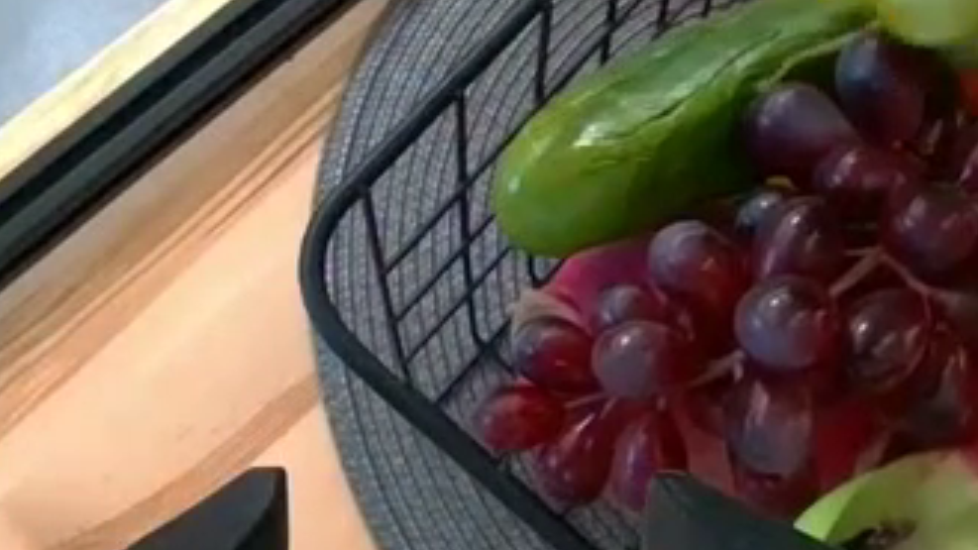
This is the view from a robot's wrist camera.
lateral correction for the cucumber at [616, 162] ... right
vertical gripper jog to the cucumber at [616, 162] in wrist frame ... up by 0.022 m
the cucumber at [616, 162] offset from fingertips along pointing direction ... 0.118 m
